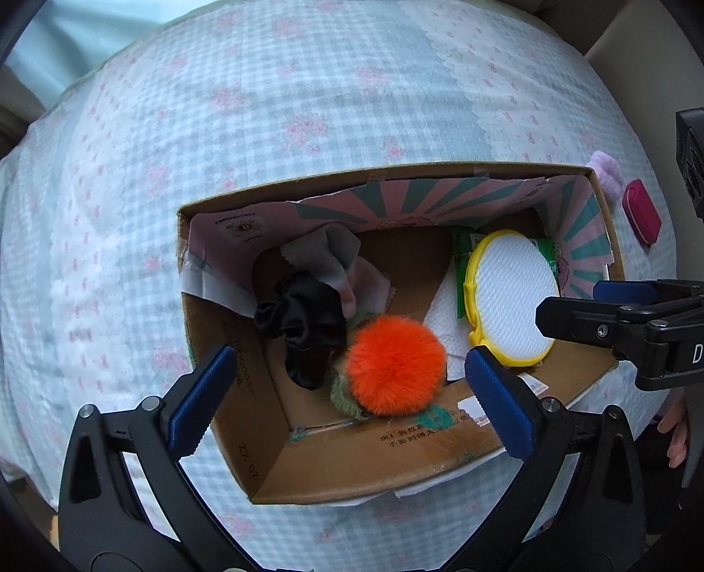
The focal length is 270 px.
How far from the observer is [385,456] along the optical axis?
0.136m

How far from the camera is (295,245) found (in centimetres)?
18.0

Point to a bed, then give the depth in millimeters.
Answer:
[264, 110], 243 millimeters

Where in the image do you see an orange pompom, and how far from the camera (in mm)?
(396, 365), 163 mm

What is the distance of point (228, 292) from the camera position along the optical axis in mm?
159

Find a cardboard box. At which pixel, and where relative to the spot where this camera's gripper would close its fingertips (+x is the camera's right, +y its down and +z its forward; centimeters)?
(273, 449), offset (-5.4, 8.9, 2.1)

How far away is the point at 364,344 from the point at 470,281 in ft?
0.289

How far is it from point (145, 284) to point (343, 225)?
205mm

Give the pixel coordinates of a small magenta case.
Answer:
[641,210]

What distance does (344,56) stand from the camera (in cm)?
25.9

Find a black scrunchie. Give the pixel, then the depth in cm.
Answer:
(304,321), 16.0 cm

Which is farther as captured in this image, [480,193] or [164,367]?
[164,367]

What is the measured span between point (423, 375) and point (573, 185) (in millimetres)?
213

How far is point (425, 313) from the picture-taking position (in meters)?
0.225

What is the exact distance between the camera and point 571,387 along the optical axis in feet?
0.441

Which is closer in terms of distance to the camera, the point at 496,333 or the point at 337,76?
the point at 496,333

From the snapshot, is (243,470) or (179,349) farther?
(179,349)

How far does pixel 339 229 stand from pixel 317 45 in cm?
27.7

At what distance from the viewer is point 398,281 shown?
0.227 metres

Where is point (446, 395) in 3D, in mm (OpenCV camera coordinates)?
(74, 99, 188)

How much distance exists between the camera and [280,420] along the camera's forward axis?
182mm

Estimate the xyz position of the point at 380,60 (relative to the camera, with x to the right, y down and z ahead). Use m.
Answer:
(0.035, -0.259, 0.262)
